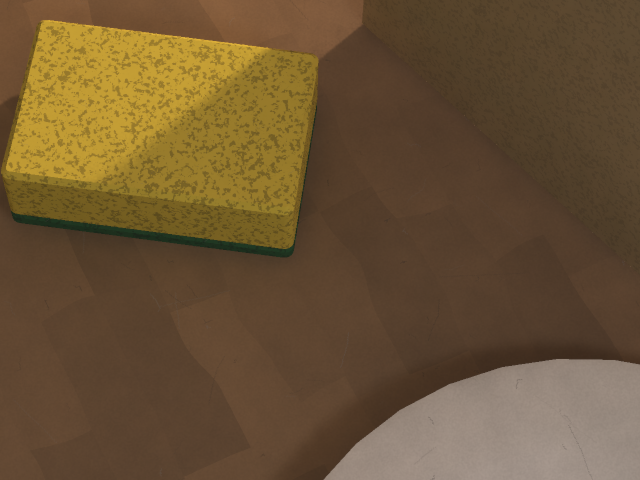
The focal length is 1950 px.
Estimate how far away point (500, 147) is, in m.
0.733
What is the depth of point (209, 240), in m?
0.708
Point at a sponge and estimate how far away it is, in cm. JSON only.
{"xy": [162, 138], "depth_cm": 69.3}
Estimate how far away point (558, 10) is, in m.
0.637
